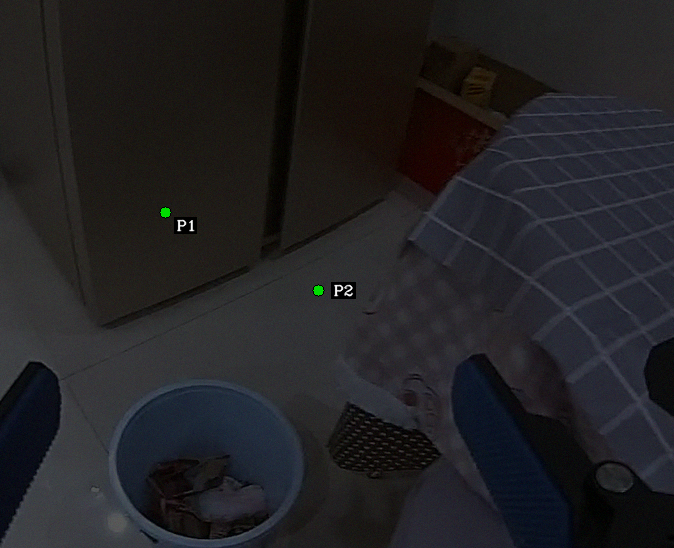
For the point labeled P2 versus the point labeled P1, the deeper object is the point labeled P2.
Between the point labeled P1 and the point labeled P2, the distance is 0.429 metres.
